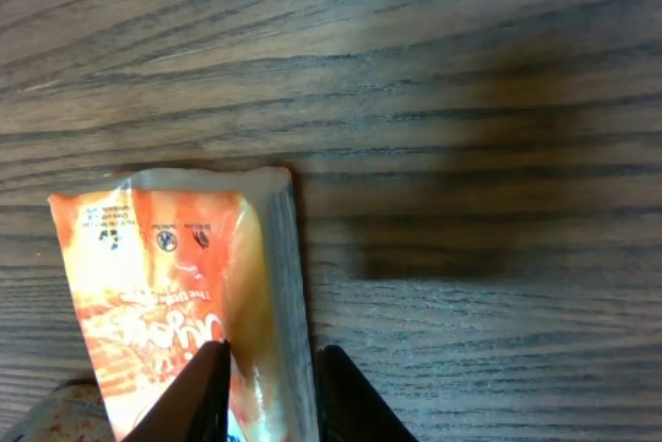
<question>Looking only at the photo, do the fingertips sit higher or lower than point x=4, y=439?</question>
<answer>higher</answer>
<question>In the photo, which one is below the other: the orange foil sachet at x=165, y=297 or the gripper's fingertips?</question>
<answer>the gripper's fingertips</answer>
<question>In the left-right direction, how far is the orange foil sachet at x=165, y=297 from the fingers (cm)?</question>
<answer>2.5 centimeters to the left</answer>
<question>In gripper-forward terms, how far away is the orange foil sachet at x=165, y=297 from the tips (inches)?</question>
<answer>about 0.5 inches</answer>
